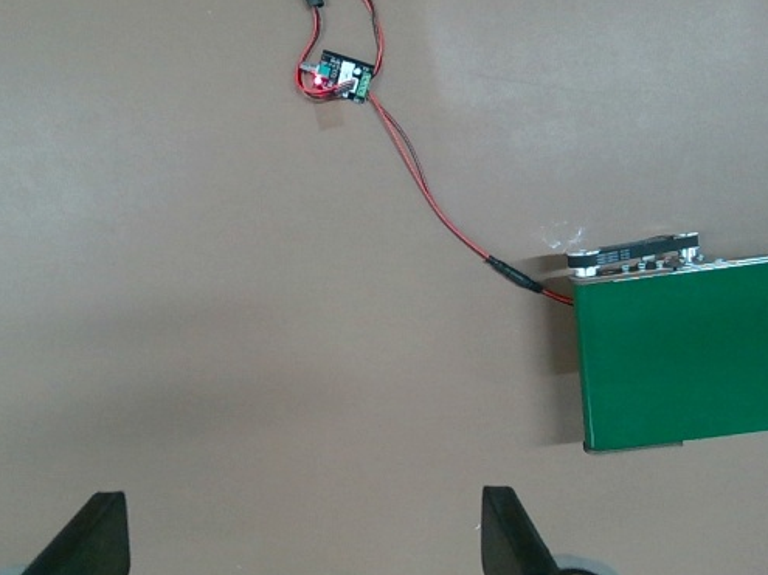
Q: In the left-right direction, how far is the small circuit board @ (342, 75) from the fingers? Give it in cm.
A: 0.6 centimeters right
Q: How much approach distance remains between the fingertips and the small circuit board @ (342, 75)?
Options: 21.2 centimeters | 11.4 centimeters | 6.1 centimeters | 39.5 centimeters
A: 39.5 centimeters
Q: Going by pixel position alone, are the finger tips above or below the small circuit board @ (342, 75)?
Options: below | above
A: below
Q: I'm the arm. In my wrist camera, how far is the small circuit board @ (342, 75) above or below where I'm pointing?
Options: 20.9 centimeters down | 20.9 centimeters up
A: 20.9 centimeters up
